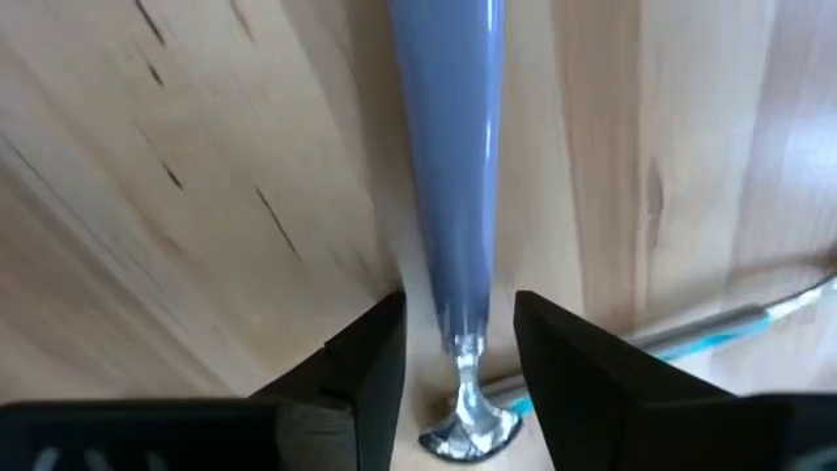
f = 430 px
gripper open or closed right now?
The gripper is open, with a clear gap between its two black fingers.
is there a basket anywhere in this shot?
No, no basket visible.
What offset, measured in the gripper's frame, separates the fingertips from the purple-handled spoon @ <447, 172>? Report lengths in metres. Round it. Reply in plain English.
You'd move 0.01 m left, 0.04 m up and 0.01 m back.
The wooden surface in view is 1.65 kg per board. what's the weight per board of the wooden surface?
The wooden surface weighs 1.65 kg per board.
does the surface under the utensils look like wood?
Yes, it has visible wood grain and dark streaks.
